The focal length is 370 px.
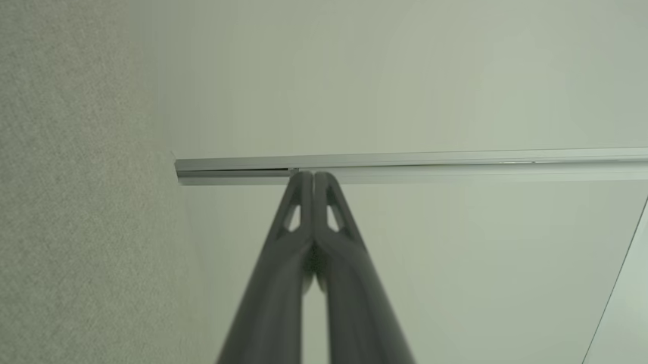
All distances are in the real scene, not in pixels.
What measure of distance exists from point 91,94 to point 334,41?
1.512ft

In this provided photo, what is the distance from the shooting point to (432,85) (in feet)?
2.218

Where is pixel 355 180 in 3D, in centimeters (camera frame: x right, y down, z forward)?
(6.8, -0.6, 77.7)

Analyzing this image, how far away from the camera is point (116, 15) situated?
29.7cm

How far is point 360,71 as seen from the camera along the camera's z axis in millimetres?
662

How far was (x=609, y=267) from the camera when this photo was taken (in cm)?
86.8

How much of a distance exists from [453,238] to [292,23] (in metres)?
0.576

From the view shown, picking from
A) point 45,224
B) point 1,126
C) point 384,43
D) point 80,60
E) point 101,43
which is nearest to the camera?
point 1,126

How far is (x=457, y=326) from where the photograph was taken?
38.31 inches

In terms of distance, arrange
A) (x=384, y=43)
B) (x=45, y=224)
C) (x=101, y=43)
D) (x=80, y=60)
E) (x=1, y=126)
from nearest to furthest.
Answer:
1. (x=1, y=126)
2. (x=45, y=224)
3. (x=80, y=60)
4. (x=101, y=43)
5. (x=384, y=43)

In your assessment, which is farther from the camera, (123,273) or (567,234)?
(567,234)

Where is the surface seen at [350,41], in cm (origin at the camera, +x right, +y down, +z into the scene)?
(4.8, -24.9, 63.4)

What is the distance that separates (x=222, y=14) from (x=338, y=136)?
0.305m

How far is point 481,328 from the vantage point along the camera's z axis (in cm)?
97.4

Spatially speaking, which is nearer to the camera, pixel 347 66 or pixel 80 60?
pixel 80 60

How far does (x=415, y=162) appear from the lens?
75.7cm

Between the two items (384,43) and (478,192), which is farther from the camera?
(478,192)

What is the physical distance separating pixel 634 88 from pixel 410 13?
45.2 centimetres

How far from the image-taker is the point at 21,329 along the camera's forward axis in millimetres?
190

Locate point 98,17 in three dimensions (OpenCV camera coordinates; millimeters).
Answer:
(-170, -125, 268)

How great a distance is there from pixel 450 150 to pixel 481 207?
0.160m

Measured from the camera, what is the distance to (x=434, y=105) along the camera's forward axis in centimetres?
69.7

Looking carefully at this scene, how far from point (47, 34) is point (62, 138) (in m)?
0.062
